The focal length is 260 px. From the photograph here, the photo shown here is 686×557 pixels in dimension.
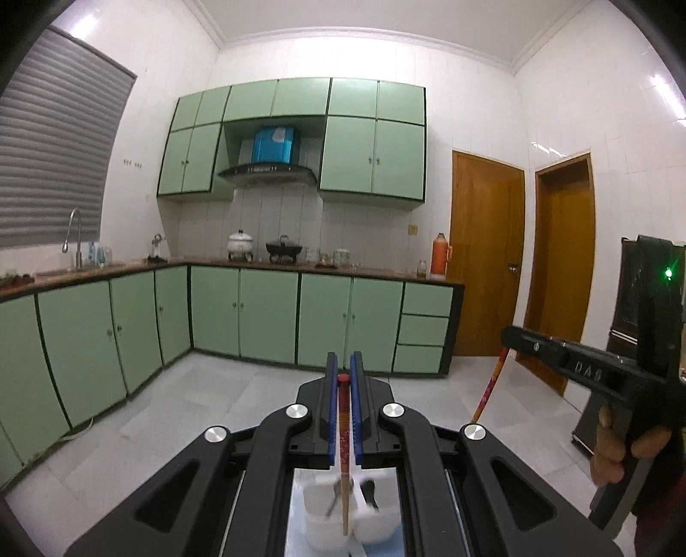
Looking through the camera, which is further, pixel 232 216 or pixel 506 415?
pixel 232 216

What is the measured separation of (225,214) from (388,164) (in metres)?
1.604

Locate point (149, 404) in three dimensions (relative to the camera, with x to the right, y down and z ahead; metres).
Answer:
(-1.158, 0.678, 1.154)

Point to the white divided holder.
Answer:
[317,527]

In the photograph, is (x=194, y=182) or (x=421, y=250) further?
(x=421, y=250)

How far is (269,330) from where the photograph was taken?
6.311 ft

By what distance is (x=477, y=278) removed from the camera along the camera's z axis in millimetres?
2344

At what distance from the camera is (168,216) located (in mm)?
2129

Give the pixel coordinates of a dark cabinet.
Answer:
(626, 300)

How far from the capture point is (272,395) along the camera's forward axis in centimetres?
157.0

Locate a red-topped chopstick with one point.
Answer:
(343, 450)

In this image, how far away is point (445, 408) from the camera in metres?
1.535

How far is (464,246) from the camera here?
2.297 metres

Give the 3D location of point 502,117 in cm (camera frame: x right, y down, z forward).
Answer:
(176.3, -193.3, 202.8)

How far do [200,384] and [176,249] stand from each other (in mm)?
1579

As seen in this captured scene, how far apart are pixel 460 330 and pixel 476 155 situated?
5.875ft

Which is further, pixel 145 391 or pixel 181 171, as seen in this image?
pixel 181 171

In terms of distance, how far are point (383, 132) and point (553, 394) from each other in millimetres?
2555

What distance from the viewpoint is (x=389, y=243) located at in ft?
7.609

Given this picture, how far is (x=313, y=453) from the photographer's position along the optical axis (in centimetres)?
6.2
